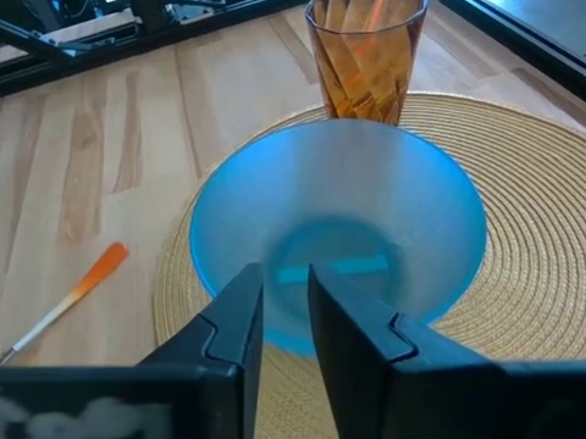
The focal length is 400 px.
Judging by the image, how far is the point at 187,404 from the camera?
0.033 meters

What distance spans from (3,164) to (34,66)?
0.191m

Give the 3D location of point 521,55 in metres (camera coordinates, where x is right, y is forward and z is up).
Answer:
(0.233, 0.425, 0.168)

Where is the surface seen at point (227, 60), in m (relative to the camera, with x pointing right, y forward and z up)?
(-0.085, 0.508, 0.207)

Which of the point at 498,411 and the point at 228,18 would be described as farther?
the point at 228,18

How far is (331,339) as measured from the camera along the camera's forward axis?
8.8 cm

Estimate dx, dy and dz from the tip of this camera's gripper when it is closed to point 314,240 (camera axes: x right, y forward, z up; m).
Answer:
(0.015, 0.202, 0.001)

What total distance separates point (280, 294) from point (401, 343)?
224 millimetres

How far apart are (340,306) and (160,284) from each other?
25.2 cm

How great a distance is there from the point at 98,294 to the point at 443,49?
1.430 ft

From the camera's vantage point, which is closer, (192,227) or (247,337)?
(247,337)

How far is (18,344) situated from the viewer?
28.1 centimetres

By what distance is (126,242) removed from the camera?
0.334 m

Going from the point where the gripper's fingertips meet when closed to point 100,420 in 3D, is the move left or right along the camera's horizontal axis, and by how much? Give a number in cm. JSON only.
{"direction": "left", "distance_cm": 1.7}

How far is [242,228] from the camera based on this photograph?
0.950ft

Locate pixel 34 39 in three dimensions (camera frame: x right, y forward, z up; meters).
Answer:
(-0.349, 0.501, 0.244)

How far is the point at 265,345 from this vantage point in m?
0.262

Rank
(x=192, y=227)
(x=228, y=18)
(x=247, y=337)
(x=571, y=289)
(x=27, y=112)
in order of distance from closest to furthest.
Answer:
1. (x=247, y=337)
2. (x=192, y=227)
3. (x=571, y=289)
4. (x=27, y=112)
5. (x=228, y=18)

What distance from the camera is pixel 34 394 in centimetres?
3.2

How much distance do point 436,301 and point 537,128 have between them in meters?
0.219

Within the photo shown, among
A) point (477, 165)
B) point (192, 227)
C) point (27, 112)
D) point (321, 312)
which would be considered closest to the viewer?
point (321, 312)

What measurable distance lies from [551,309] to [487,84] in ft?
0.791

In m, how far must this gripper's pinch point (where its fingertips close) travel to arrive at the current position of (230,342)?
0.047

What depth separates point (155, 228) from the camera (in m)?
0.341

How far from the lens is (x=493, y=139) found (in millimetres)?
356

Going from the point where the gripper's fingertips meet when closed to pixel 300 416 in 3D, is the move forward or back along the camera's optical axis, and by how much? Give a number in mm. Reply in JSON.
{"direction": "forward", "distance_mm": 125}

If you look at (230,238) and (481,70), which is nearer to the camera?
(230,238)
